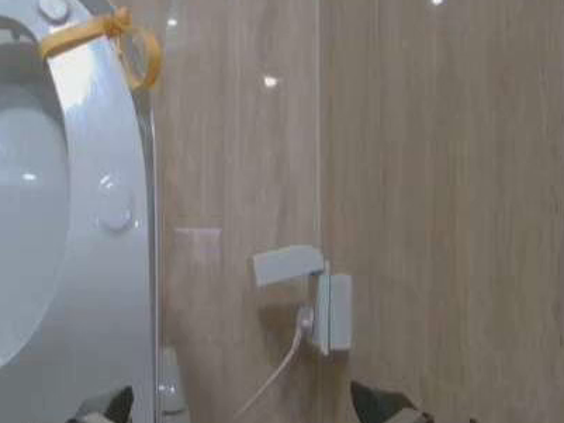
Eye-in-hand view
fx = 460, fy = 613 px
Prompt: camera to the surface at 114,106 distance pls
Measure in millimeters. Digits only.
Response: 473

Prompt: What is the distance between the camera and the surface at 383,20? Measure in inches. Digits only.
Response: 22.4

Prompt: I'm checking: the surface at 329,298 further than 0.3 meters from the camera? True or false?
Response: true

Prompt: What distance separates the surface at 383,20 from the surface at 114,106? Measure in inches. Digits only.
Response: 12.6

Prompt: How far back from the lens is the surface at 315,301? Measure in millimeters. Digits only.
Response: 730

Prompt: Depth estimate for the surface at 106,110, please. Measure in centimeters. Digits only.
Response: 47.0

